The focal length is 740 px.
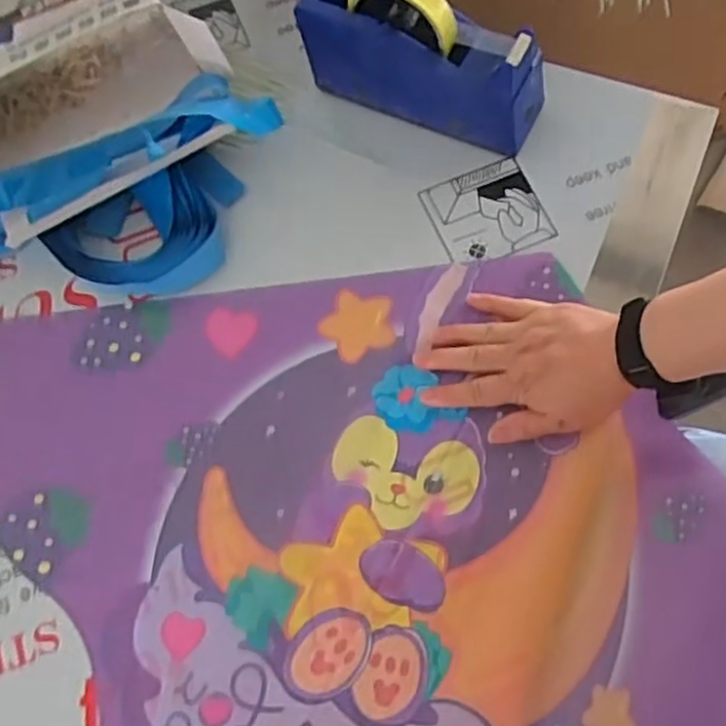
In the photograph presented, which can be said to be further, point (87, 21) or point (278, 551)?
point (87, 21)

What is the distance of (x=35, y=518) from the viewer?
1.996ft

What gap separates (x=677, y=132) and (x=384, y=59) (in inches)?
10.17

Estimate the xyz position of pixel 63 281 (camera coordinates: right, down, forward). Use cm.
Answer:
(-24.1, -6.9, 67.8)

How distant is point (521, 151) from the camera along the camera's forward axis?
62.4cm

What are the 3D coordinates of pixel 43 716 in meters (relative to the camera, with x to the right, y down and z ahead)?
(-0.208, 0.240, 0.559)

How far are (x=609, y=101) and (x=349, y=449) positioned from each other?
0.379 m

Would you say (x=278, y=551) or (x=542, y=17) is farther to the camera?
(x=542, y=17)

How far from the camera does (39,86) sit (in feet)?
2.406

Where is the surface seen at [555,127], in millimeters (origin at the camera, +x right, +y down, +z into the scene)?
(170, -204, 620)

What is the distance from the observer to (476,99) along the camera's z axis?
593 mm

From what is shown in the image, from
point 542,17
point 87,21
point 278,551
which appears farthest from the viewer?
point 542,17

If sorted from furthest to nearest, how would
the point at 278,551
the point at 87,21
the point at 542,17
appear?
the point at 542,17, the point at 87,21, the point at 278,551

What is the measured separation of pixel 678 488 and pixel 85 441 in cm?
44.8

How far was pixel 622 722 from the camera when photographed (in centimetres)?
44.7

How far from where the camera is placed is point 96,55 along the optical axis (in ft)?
2.414

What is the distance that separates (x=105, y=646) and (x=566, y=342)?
15.33 inches

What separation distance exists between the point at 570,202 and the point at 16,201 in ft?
1.498

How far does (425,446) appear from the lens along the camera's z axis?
569 mm

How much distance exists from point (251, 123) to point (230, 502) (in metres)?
0.307

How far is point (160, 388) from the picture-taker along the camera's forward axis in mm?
624

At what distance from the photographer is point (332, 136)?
68.1 centimetres
